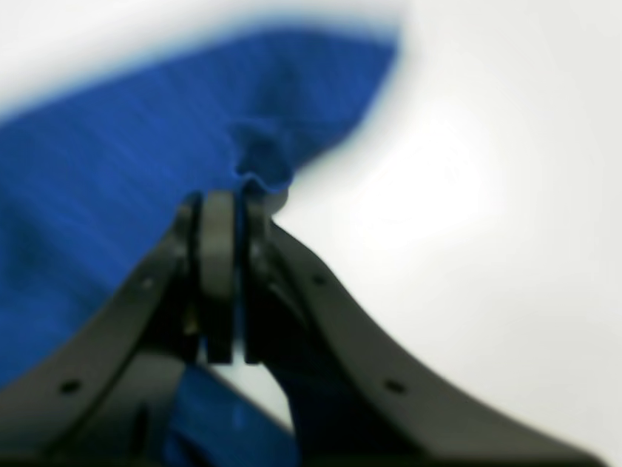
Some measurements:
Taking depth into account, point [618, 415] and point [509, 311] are 4.6 centimeters apart.
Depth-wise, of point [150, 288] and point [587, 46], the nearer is point [150, 288].
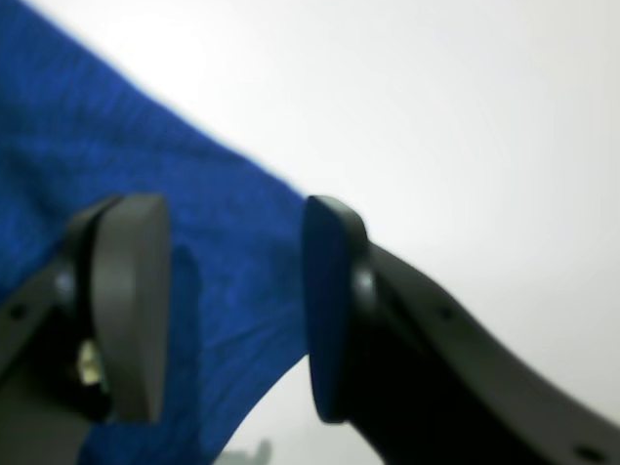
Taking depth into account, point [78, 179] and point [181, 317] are 6.0 centimeters apart.
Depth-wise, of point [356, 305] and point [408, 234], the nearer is point [356, 305].
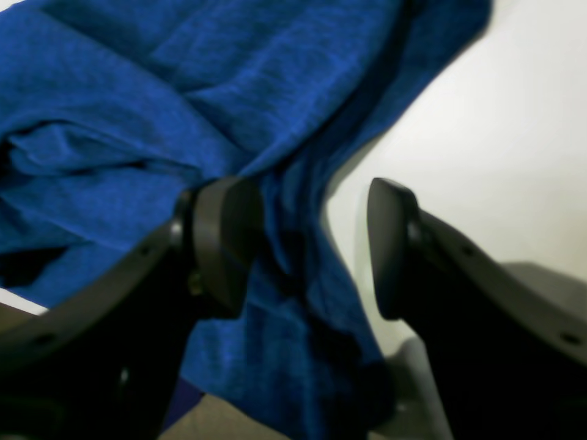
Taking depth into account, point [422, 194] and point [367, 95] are 3.9 centimeters apart.
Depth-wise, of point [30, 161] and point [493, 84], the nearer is point [493, 84].
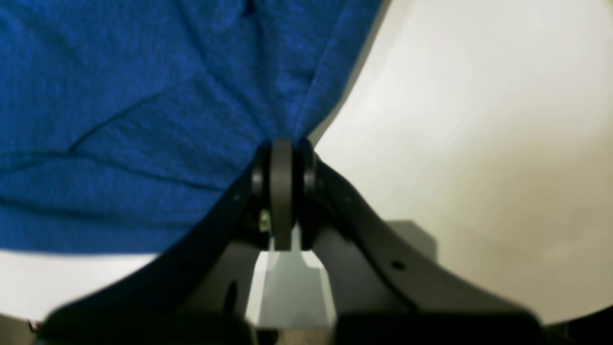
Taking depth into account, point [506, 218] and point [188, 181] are 14.6 centimeters apart.
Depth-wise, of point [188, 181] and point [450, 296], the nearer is point [450, 296].
